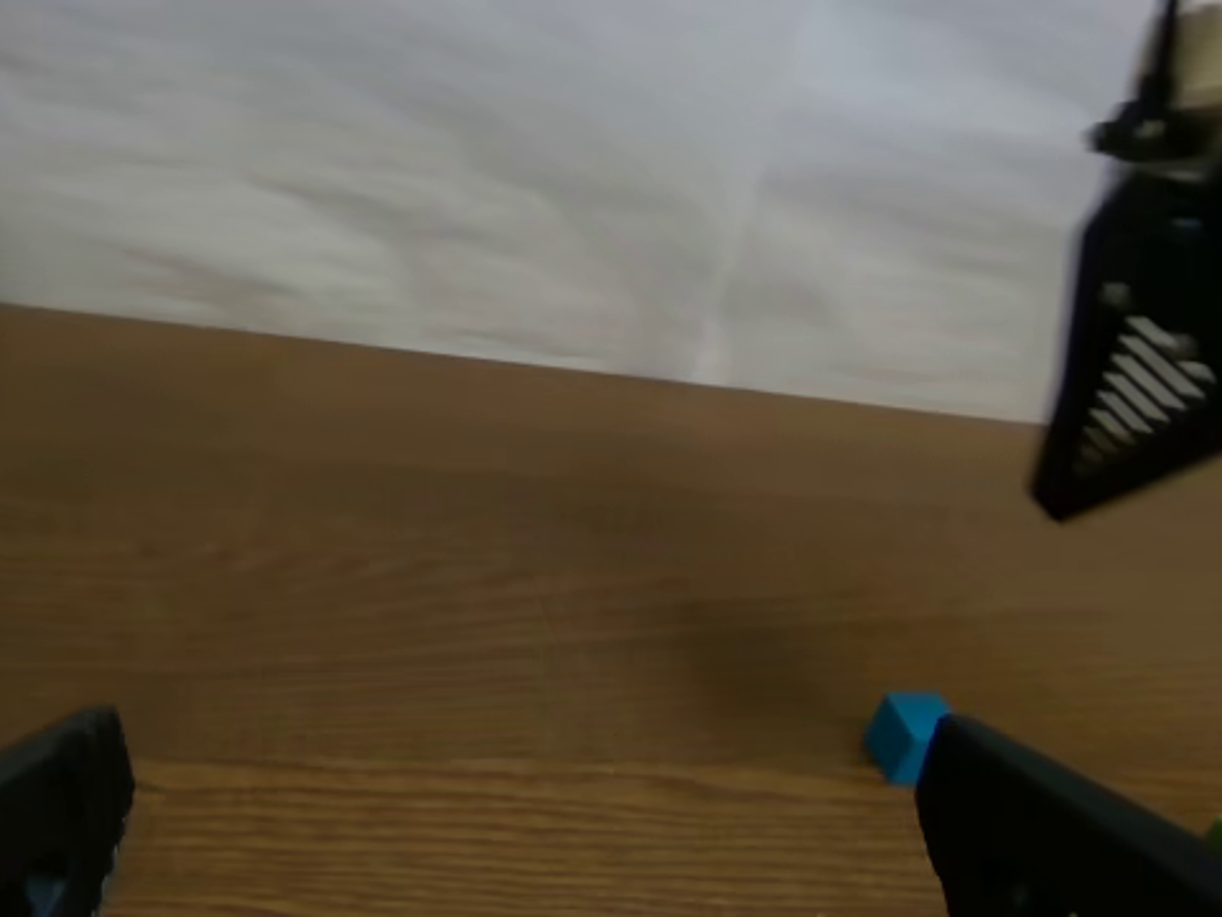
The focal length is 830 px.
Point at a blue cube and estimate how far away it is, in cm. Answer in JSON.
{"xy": [907, 714], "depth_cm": 34.4}
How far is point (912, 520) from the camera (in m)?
0.543
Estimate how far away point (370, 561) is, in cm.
40.8
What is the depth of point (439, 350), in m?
0.645
